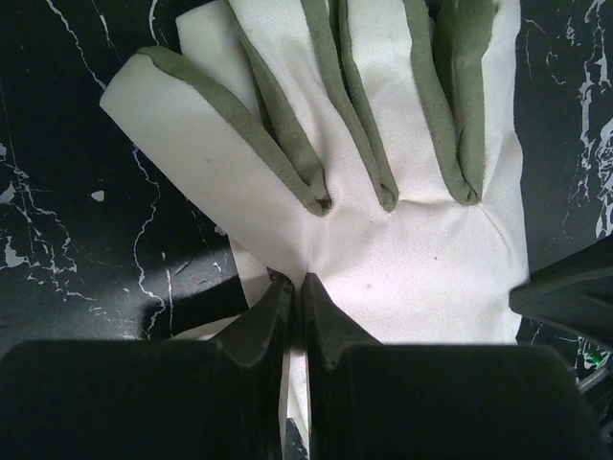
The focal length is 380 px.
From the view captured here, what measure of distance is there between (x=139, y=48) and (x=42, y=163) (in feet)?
0.173

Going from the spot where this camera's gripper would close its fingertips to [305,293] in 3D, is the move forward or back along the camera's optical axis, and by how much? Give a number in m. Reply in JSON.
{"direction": "back", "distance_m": 0.024}

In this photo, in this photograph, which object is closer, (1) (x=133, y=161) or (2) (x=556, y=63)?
(1) (x=133, y=161)

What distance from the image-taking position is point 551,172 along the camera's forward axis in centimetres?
22.7

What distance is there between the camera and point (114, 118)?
0.415 ft

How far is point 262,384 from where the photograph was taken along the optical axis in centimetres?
4.8

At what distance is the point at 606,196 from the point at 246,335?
285 mm

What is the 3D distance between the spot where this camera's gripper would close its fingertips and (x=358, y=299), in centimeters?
3.4

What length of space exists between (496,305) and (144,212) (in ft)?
0.574

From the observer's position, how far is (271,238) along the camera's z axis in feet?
0.453

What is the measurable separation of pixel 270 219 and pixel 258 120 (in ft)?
0.121

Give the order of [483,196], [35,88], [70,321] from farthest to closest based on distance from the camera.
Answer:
1. [483,196]
2. [70,321]
3. [35,88]

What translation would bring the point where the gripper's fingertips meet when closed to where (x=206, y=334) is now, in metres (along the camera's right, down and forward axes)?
(-0.040, 0.026, 0.015)

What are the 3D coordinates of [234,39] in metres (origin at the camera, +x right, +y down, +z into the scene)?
(-0.023, -0.067, 0.130)

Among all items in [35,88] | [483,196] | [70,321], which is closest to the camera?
[35,88]

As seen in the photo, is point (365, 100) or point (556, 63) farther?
point (556, 63)

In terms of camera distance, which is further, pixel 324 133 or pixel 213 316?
pixel 213 316

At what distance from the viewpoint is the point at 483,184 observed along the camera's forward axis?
0.545 ft

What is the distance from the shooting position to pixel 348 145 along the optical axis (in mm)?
140

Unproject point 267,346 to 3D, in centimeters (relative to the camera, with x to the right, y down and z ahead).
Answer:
(-0.6, 2.3, 7.5)

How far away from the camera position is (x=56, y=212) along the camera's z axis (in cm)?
13.6

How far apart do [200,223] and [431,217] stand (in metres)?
0.100

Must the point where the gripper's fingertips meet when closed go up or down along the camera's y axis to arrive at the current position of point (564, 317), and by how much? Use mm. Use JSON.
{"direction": "down", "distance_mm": 21}

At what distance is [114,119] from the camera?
0.127 meters

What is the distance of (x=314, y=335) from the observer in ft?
0.279

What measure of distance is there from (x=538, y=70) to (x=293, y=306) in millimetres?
186

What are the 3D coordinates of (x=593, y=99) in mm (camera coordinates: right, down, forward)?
(177, -81, 223)
